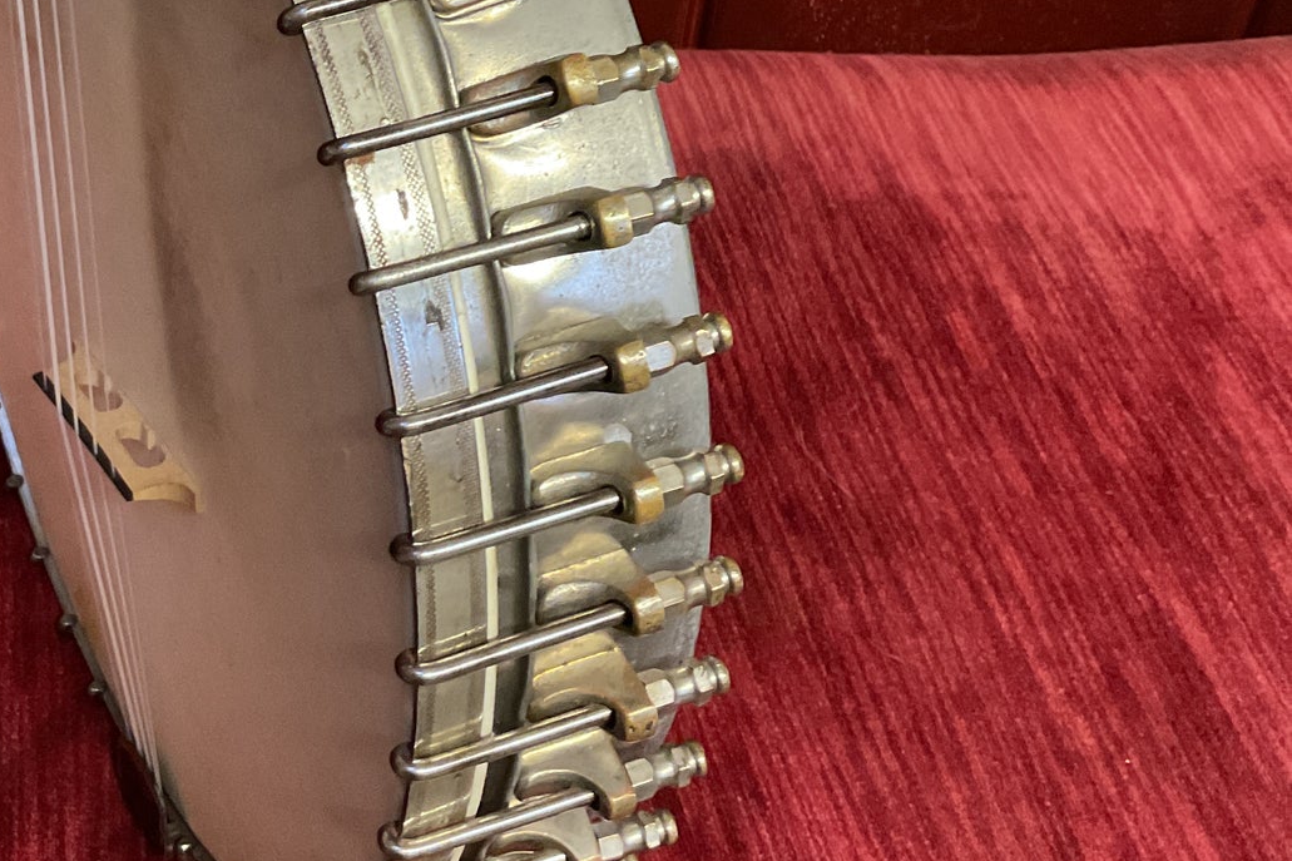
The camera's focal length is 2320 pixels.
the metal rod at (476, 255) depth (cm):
40.3
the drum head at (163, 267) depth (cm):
50.2
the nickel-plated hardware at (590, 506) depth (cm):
42.2
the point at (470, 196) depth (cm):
41.1
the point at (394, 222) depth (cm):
40.5
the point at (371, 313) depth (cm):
40.8
